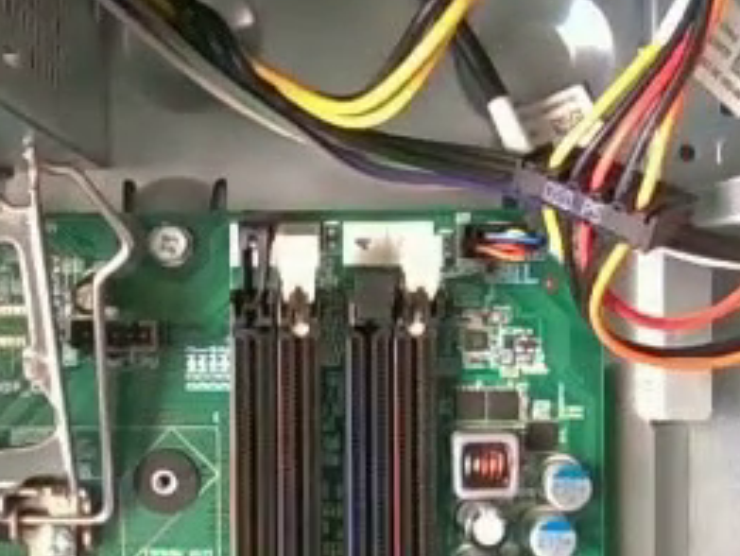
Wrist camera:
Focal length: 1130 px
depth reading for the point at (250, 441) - 198 millimeters
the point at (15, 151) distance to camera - 182 millimeters
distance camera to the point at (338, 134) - 193 millimeters
